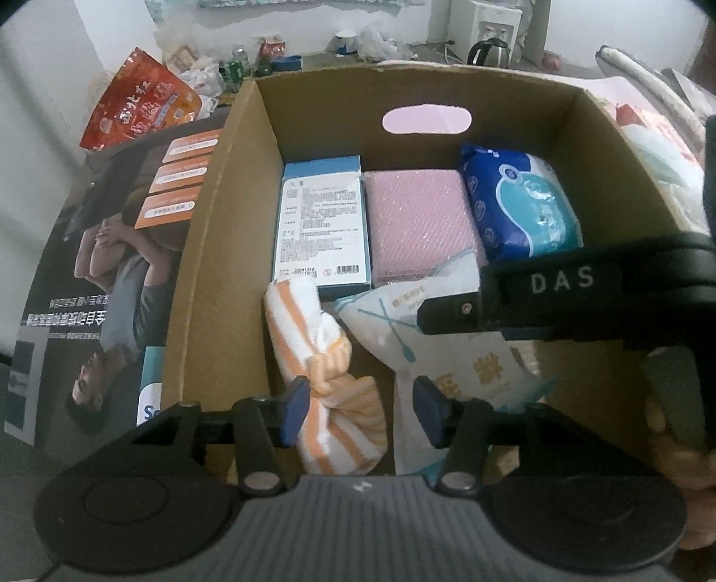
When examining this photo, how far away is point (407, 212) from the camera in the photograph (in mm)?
253

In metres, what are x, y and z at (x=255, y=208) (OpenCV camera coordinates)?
(-0.073, -0.068, 0.216)

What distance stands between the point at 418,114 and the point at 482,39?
1.48 m

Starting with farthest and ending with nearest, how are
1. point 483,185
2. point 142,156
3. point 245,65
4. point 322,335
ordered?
1. point 245,65
2. point 142,156
3. point 483,185
4. point 322,335

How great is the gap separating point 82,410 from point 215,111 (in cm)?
135.6

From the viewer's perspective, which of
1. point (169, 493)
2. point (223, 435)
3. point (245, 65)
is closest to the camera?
point (169, 493)

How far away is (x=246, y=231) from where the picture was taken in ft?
0.65

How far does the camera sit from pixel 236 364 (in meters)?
0.17

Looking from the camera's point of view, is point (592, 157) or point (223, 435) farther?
point (592, 157)

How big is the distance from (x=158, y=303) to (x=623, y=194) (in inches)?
17.63

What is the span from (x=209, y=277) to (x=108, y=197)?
45.5cm

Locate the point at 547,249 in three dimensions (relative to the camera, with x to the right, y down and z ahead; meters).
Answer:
(0.130, -0.042, 0.212)

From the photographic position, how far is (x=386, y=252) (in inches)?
9.55

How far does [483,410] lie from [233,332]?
0.13 m

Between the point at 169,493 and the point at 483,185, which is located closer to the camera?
the point at 169,493

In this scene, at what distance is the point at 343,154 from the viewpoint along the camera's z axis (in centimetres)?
28.1

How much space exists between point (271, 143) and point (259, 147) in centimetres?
3.1

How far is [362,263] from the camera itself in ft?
0.79

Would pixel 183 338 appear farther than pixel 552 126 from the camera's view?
No

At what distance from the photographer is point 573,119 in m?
0.22

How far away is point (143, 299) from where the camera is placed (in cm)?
32.6

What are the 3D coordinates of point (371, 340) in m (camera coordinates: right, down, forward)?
(0.005, 0.019, 0.202)

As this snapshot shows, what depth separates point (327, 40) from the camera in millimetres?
1289
